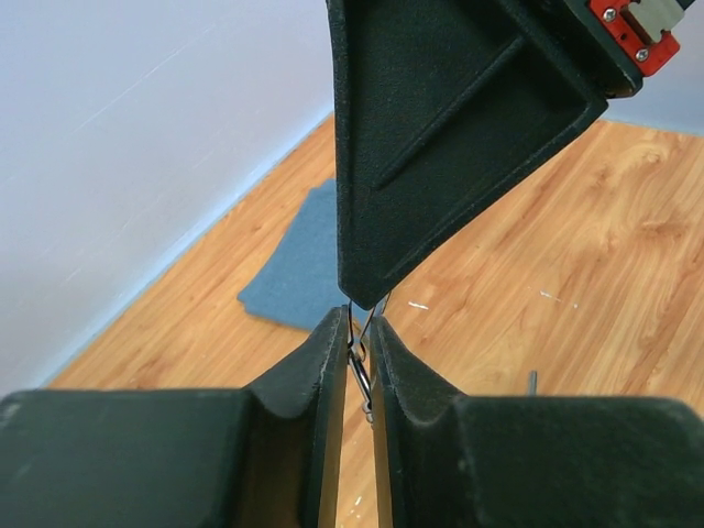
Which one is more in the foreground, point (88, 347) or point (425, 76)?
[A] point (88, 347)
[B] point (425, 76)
[B]
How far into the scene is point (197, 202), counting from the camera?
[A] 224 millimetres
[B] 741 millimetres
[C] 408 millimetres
[B]
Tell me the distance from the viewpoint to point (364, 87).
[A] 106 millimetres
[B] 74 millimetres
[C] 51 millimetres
[A]
